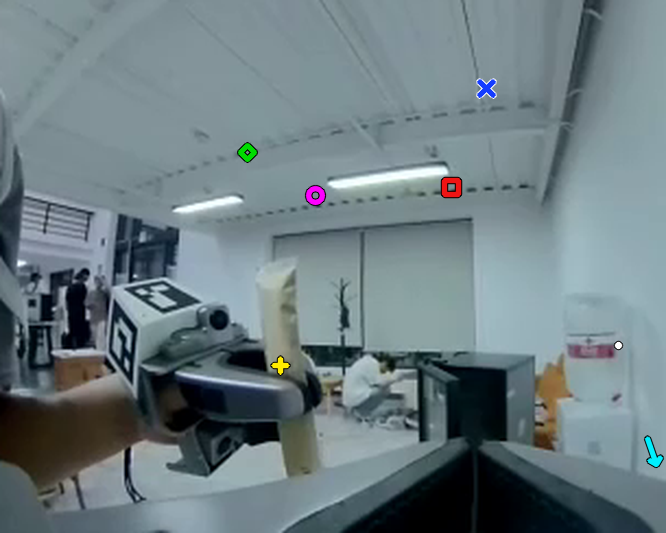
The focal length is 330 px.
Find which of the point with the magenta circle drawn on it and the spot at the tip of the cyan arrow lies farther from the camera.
The point with the magenta circle drawn on it, by depth.
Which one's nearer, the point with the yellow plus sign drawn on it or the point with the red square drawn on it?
The point with the yellow plus sign drawn on it is closer to the camera.
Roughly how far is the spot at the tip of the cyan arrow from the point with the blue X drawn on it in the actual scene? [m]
Just about 2.48 m.
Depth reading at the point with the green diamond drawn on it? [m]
Maybe 3.52 m.
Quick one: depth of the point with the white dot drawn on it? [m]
Maybe 0.90 m.
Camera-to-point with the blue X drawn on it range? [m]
That's 2.06 m.
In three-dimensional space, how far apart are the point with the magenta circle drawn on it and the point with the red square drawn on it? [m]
It's about 1.82 m.
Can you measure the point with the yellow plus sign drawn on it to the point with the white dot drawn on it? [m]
About 1.28 m.
